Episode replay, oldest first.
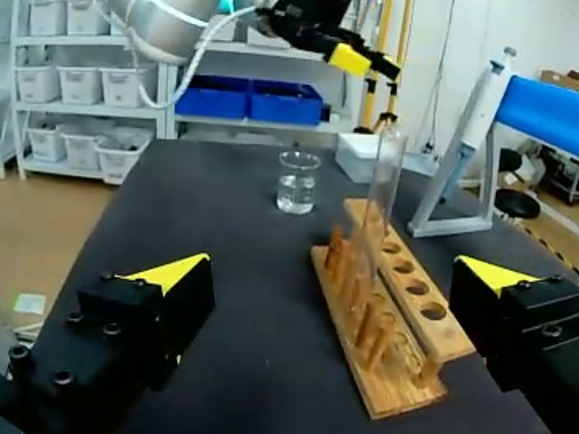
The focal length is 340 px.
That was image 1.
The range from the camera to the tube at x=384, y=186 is 24.0 centimeters.
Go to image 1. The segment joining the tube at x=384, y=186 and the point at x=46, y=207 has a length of 211.0 centimeters.
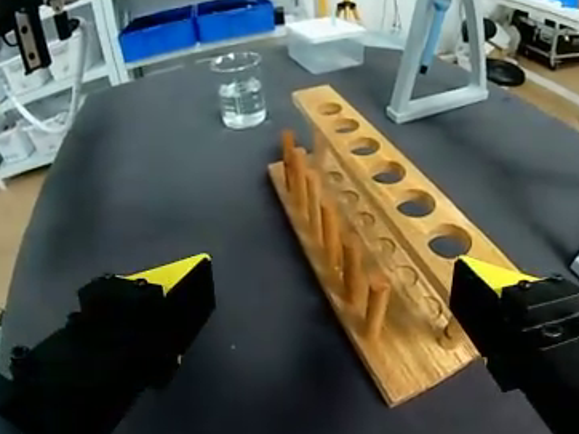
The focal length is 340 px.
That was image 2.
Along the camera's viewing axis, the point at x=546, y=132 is 32.8 centimeters out.
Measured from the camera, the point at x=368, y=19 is 221.8 centimeters away.
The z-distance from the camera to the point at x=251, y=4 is 178.4 centimeters.
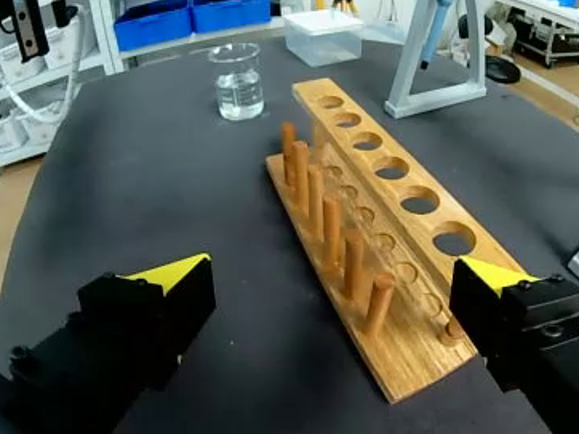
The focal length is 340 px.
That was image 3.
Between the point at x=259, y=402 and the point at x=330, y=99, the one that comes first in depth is the point at x=259, y=402.
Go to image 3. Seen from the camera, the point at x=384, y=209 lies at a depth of 17.2 centimeters.
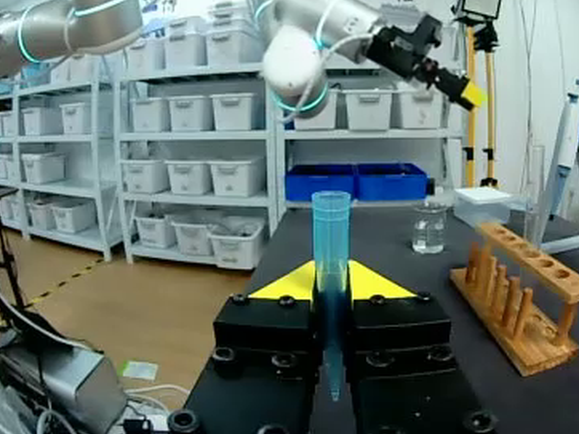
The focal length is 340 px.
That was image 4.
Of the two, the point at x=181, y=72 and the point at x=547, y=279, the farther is the point at x=181, y=72.
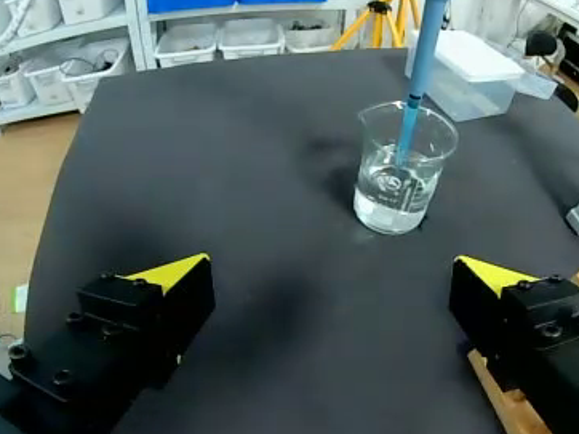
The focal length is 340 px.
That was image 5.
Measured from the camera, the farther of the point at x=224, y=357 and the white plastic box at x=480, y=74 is the white plastic box at x=480, y=74.
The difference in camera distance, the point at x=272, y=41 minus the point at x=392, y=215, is 135.4 centimeters.
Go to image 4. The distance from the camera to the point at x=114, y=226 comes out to 262.0 centimeters.
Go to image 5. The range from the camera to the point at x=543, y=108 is 37.0 centimeters.
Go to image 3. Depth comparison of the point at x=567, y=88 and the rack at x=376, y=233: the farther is the point at x=567, y=88.
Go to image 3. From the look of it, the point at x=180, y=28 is 145.0 centimeters from the camera.
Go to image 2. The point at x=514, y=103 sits 38.7 centimeters from the camera.
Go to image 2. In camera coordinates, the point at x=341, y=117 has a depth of 24.0 centimeters.
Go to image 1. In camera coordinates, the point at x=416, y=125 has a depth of 257.6 centimeters.
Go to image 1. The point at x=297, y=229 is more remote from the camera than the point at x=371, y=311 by 22.7 centimeters.
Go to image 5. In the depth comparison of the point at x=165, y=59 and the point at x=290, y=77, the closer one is the point at x=290, y=77.
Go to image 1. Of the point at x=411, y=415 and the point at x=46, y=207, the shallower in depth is the point at x=411, y=415.
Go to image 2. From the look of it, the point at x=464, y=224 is 15.1 centimeters from the camera.
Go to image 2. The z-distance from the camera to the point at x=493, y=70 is 141.1 centimeters.
